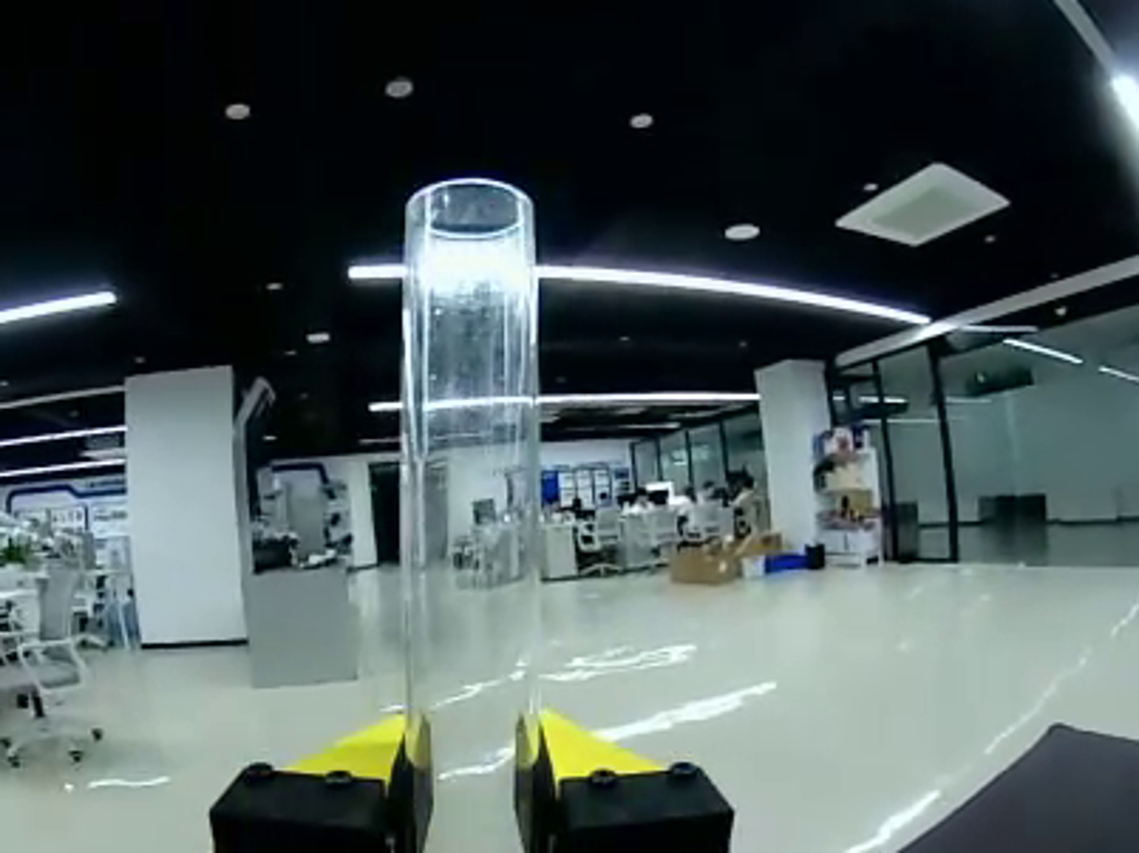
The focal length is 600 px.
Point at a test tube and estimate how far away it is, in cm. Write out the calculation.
Location: (466, 293)
Edges: (406, 665), (531, 665)
Span in pixels = 531 - 406 = 125 px
Physical span ≈ 2.0 cm
Depth = focal length × physical span / span in pixels = 600 × 2.0 / 125 = 9.6 cm
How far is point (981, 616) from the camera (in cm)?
305.4
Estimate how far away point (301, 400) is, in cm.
559.7
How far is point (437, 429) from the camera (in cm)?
9.0
